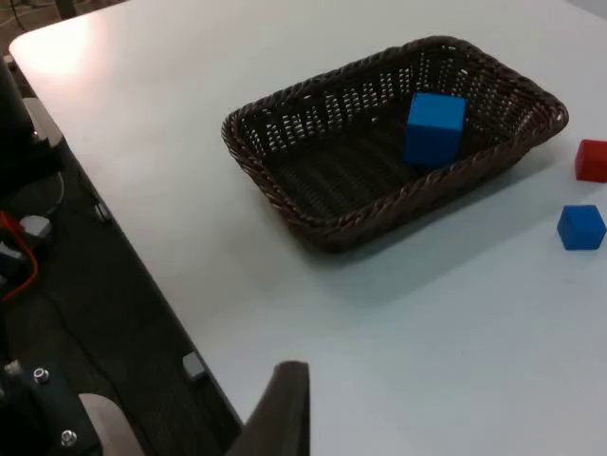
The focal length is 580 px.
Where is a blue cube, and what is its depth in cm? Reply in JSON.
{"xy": [437, 116], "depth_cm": 54.7}
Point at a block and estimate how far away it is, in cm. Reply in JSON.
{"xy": [591, 161], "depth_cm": 55.7}
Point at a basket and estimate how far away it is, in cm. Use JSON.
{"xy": [319, 142], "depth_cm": 61.4}
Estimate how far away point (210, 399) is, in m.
1.277
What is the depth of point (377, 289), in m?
0.490
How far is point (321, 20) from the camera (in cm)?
82.1
